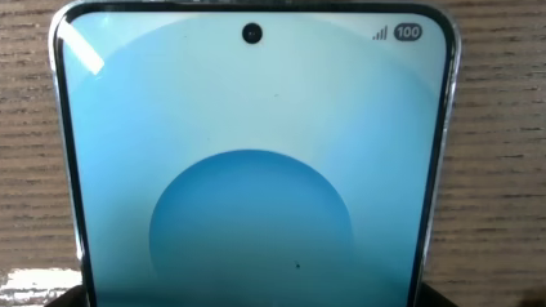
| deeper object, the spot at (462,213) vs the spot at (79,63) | the spot at (462,213) |
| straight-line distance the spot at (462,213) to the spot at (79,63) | 3 in |
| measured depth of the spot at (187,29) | 3 in |
